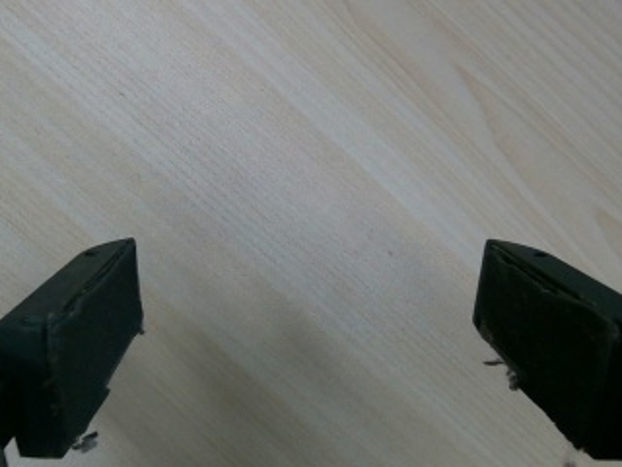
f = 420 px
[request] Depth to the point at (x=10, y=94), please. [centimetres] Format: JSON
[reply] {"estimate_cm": 12.0}
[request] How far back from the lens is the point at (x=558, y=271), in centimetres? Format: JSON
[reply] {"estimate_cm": 7.9}
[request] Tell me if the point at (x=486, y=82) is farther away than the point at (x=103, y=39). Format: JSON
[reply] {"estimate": true}
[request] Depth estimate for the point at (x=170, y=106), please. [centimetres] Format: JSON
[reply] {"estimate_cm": 13.7}
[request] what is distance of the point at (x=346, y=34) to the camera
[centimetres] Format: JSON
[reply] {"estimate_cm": 16.9}
